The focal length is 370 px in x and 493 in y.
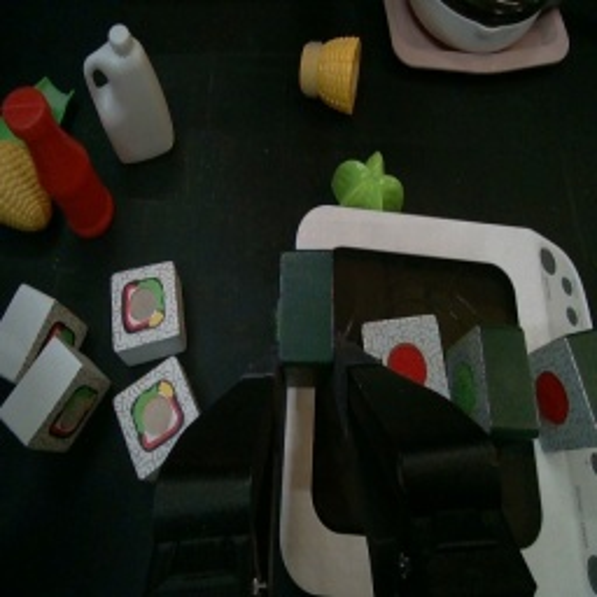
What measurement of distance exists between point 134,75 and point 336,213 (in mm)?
138

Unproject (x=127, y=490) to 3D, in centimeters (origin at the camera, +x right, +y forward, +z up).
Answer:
(-9.9, 20.8, -8.2)

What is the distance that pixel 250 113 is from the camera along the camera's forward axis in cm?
28.5

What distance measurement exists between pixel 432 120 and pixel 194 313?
218 millimetres

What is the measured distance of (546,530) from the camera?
17.2 centimetres

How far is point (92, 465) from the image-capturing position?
211mm

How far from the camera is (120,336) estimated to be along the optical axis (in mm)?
207

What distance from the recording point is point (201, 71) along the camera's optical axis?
0.970 feet

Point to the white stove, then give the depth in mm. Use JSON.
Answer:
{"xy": [525, 253], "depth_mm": 219}

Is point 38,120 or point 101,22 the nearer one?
point 38,120

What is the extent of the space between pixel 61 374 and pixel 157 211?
106mm

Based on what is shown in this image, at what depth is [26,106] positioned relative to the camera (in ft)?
0.609

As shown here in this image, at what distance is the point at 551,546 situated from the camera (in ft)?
0.557

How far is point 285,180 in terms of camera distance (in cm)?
26.9

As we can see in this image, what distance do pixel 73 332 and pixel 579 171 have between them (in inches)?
14.56

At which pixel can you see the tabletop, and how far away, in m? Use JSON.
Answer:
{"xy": [234, 141], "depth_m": 0.277}

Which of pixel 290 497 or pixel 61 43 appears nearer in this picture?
pixel 290 497

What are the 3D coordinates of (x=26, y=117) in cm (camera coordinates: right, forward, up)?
(-13.9, 18.4, 7.0)
